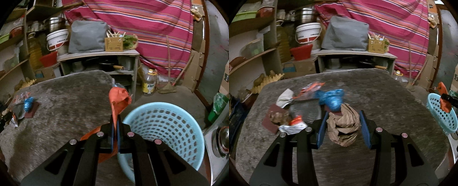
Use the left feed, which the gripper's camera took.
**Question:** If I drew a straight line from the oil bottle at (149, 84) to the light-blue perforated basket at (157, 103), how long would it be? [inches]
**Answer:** Best guess: 31.4 in.

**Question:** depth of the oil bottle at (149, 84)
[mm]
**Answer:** I'd say 979 mm.

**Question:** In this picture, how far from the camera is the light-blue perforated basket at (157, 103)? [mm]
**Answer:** It's about 246 mm away.

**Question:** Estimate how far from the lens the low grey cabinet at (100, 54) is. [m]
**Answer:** Looks like 0.674 m.

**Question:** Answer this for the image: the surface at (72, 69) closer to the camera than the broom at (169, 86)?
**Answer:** yes

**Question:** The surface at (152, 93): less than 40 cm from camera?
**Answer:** no

